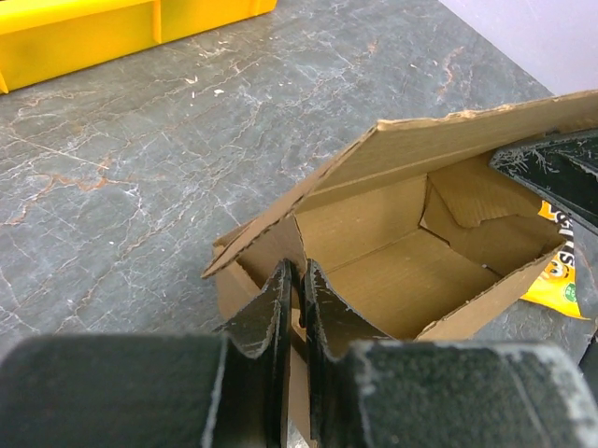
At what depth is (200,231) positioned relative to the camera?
239 millimetres

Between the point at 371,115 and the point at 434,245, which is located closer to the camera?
the point at 434,245

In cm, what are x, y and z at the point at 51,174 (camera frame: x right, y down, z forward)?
(-15.9, -3.2, 22.8)

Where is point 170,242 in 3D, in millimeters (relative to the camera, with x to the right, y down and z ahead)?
(-84, 11, 228)

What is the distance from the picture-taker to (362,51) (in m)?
0.44

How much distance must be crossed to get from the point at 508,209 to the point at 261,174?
175 millimetres

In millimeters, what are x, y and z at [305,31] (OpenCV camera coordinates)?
(0, -225, 422)

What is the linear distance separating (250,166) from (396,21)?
0.38 metres

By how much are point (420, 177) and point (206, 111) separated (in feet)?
0.58

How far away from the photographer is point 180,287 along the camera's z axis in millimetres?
214

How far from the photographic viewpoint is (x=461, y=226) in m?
0.27

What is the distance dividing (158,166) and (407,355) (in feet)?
0.84

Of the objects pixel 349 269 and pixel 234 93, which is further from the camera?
pixel 234 93

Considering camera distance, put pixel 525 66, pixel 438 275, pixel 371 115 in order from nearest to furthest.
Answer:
pixel 438 275
pixel 371 115
pixel 525 66

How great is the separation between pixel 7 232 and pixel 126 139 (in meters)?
0.10

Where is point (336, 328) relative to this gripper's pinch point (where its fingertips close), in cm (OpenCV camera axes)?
(1.0, 0.4, -6.5)

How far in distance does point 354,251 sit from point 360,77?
0.24 meters

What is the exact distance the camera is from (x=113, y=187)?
23.6 cm

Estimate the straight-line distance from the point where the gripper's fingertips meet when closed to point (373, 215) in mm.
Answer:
110

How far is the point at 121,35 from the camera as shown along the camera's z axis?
28.2cm

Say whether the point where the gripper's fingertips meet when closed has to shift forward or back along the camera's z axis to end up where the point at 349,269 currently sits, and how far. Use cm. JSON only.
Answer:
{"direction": "forward", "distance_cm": 9.8}

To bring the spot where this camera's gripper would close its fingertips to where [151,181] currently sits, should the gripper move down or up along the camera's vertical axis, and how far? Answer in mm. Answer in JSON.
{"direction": "up", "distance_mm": 49}

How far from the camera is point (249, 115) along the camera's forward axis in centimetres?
31.3

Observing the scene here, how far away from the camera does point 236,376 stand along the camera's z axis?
47 millimetres

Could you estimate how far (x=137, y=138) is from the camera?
0.26 meters

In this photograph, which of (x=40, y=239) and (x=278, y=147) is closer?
(x=40, y=239)

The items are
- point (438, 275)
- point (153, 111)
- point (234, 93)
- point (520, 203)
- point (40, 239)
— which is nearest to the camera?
point (40, 239)
